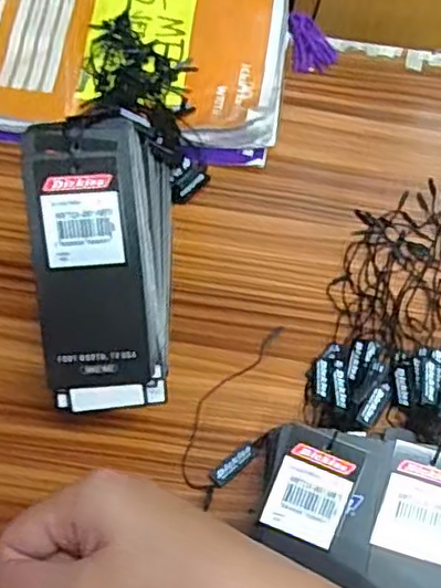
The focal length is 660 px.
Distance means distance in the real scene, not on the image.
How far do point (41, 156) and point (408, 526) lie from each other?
23.8 cm

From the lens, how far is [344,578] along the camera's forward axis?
0.941ft

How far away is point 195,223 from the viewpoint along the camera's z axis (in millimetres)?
426

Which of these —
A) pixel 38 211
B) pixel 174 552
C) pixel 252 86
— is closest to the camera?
pixel 174 552

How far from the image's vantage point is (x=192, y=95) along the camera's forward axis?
1.545ft

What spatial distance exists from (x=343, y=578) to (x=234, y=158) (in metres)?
0.28

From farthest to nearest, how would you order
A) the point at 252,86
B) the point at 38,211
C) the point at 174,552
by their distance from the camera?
the point at 252,86 → the point at 38,211 → the point at 174,552

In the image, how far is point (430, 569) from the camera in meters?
0.29

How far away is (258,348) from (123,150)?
132 mm

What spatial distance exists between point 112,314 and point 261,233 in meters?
0.13

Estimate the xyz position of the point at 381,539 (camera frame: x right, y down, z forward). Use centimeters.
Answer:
(7.4, 11.4, 29.0)

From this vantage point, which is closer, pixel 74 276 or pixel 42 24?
pixel 74 276

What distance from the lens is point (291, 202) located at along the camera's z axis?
1.439 ft

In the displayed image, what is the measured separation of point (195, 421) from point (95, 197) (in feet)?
0.42

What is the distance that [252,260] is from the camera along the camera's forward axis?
0.41m

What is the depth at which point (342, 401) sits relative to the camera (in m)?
0.35

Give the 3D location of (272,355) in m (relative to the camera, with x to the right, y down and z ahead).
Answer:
(0.031, 0.036, 0.380)

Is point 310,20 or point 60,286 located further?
point 310,20

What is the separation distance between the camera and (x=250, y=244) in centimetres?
42.0

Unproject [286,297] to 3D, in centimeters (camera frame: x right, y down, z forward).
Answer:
(4.1, 0.3, 39.8)

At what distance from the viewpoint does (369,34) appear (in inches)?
20.48

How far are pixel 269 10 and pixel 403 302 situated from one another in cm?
24.1

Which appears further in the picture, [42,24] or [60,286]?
[42,24]
